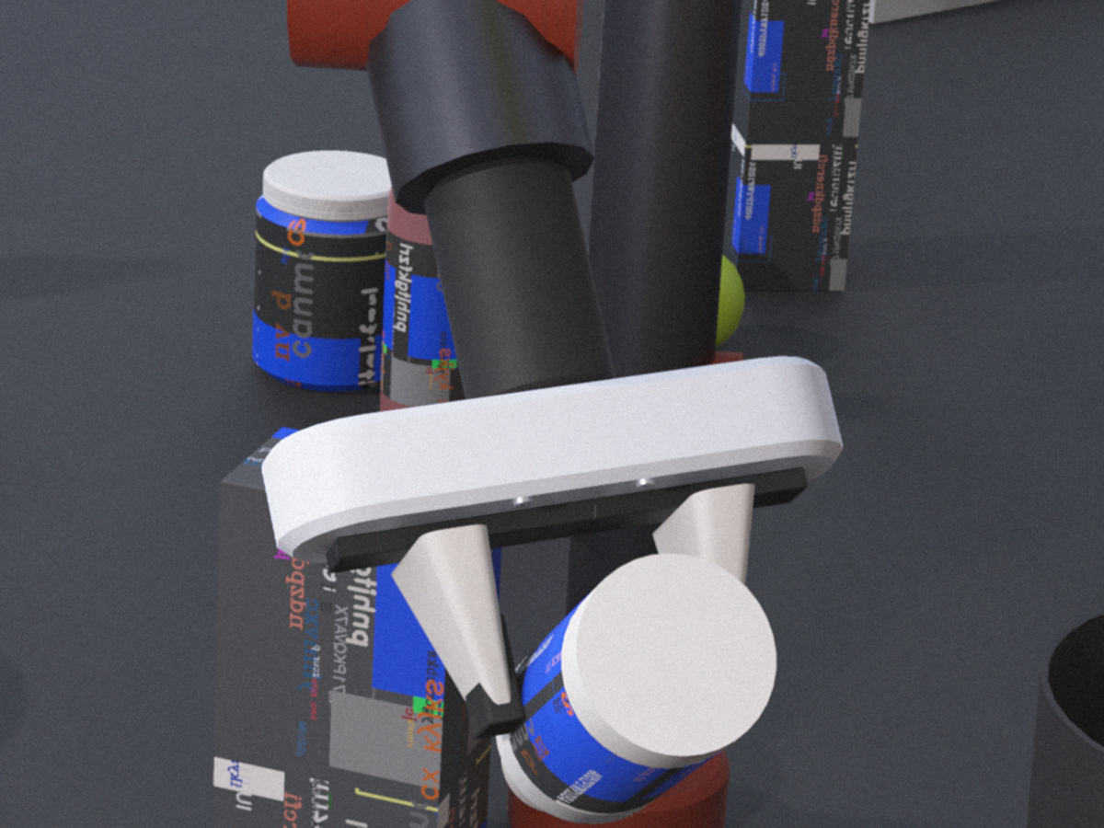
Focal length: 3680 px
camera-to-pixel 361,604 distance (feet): 4.9
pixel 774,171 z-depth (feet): 7.2
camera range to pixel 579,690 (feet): 3.0
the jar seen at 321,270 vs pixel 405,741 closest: pixel 405,741
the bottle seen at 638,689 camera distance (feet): 3.0
